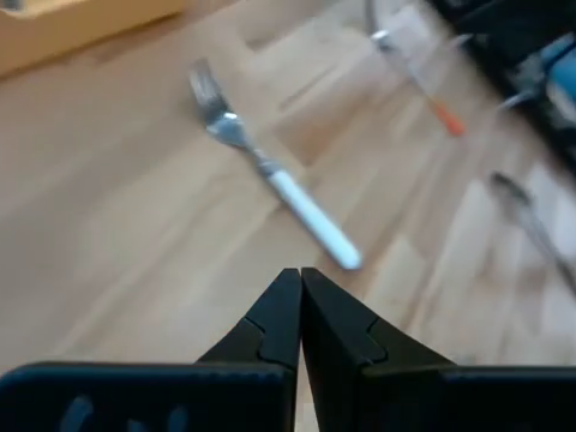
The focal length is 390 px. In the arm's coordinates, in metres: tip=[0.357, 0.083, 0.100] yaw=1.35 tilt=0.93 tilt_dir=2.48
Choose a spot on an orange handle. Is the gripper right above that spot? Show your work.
Orange handle: pixel (453, 124)
Where the gripper would land: (181, 343)
Offset right in the image ~ 0.276 m
Offset up in the image ~ 0.247 m
Image right, in the arm's axes = (cos(yaw), sin(yaw)) = (cos(1.35), sin(1.35)) = (0.219, 0.976)
Image up, in the arm's axes = (-sin(yaw), cos(yaw)) = (-0.976, 0.219)
Move = offset right * image right + offset up * image up = 0.276 * (0.219, 0.976) + 0.247 * (-0.976, 0.219) = (-0.181, 0.323) m
New position = tip + move = (0.357, 0.083) + (-0.181, 0.323) = (0.176, 0.406) m
Distance to move = sqrt((-0.181)**2 + 0.323**2) = 0.370 m
Lined up (within 0.02 m)? 0.370 >= 0.02, so no
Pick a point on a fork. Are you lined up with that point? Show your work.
Fork: pixel (223, 124)
Where the gripper would land: (181, 343)
Offset right in the image ~ 0.013 m
Offset up in the image ~ 0.140 m
Image right, in the arm's axes = (cos(yaw), sin(yaw)) = (cos(1.35), sin(1.35)) = (0.219, 0.976)
Image up, in the arm's axes = (-sin(yaw), cos(yaw)) = (-0.976, 0.219)
Move = offset right * image right + offset up * image up = 0.013 * (0.219, 0.976) + 0.140 * (-0.976, 0.219) = (-0.134, 0.043) m
New position = tip + move = (0.357, 0.083) + (-0.134, 0.043) = (0.223, 0.126) m
Distance to move = sqrt((-0.134)**2 + 0.043**2) = 0.141 m
Lined up (within 0.02 m)? 0.141 >= 0.02, so no
